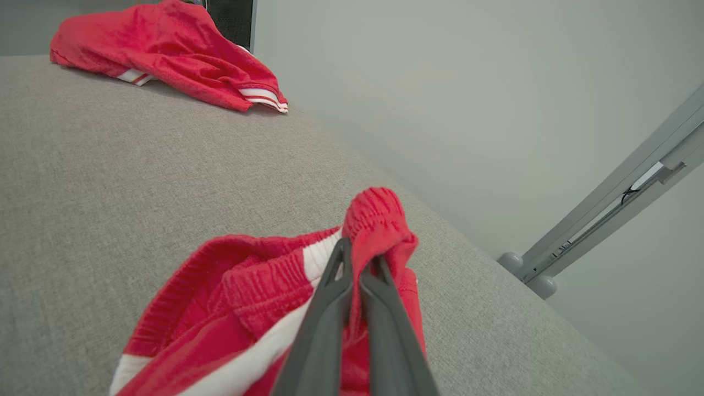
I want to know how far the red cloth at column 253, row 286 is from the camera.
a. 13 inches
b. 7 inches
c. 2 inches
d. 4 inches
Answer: d
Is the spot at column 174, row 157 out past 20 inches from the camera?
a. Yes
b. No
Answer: b
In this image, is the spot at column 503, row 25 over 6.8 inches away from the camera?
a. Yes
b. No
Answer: a
